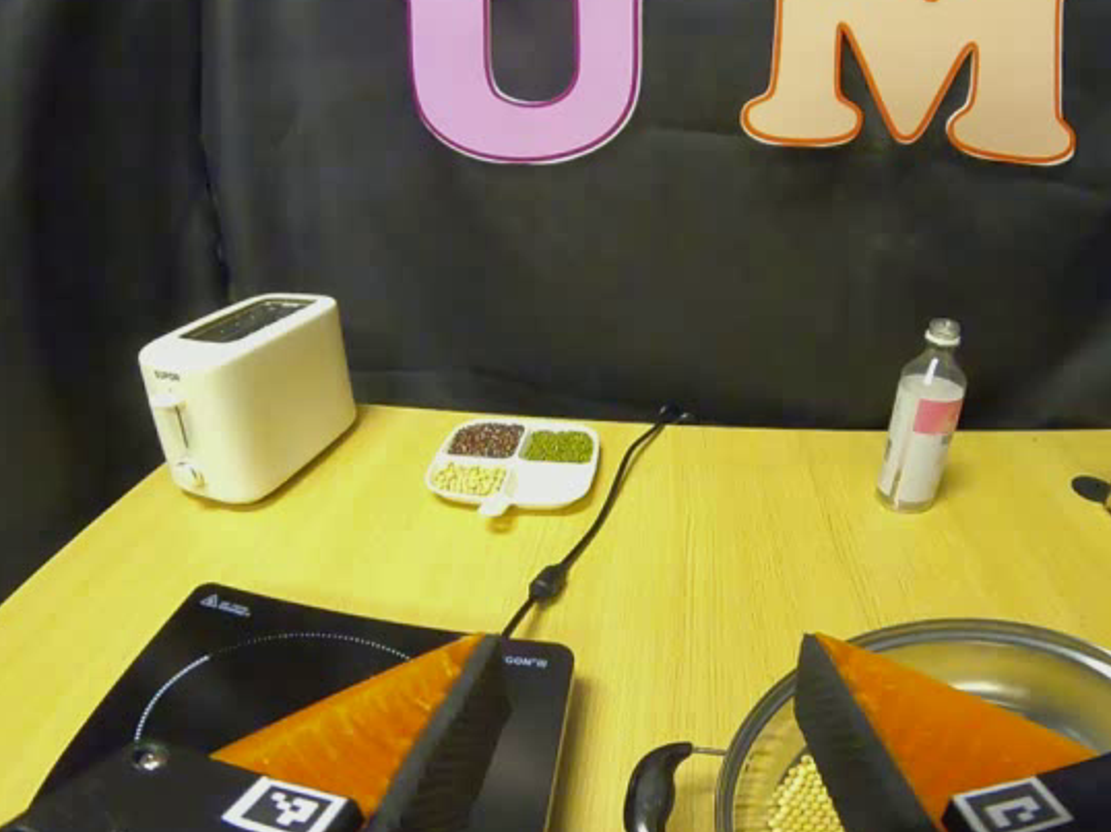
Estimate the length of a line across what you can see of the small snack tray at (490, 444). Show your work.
Physical size ≈ 15.1 cm
Edges: (431, 457), (596, 467)
Size in pixels = √((596 - 431)² + (467 - 457)²) = 165 px
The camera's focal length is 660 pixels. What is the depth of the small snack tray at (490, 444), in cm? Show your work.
Distance = focal length · physical size / size in pixels = 660 · 15.1 / 165 = 60.4 cm
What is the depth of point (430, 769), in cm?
9.3
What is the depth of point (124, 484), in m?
0.609
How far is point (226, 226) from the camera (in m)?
0.693
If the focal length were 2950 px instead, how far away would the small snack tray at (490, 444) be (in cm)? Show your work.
Distance = focal length · physical size / size in pixels = 2950 · 15.1 / 165 = 270.0 cm
